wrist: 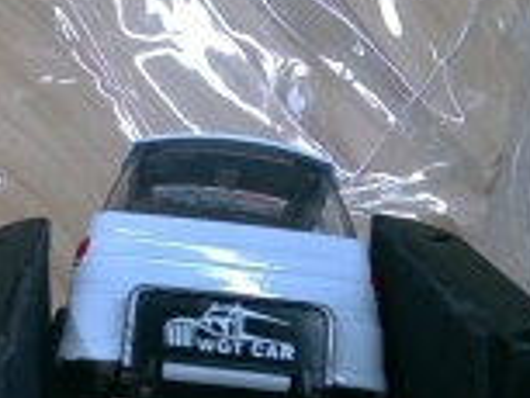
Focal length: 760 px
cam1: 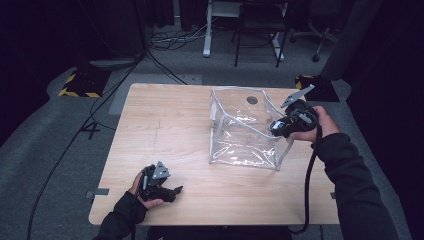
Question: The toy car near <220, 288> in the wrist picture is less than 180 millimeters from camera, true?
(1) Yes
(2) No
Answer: 1

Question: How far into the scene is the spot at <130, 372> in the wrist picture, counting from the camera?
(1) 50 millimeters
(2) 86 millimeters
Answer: 2

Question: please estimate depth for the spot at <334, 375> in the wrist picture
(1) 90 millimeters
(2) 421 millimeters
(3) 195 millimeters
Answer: 1

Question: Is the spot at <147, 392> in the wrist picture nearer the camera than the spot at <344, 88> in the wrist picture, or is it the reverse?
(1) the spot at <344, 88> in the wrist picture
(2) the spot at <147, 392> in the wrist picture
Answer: 2

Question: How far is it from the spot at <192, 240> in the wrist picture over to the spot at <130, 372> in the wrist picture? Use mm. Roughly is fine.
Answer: 19 millimeters.

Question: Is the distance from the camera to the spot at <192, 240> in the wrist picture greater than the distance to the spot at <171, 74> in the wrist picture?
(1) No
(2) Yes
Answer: 1

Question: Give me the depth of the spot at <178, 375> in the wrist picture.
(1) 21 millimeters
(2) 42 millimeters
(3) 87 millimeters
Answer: 3

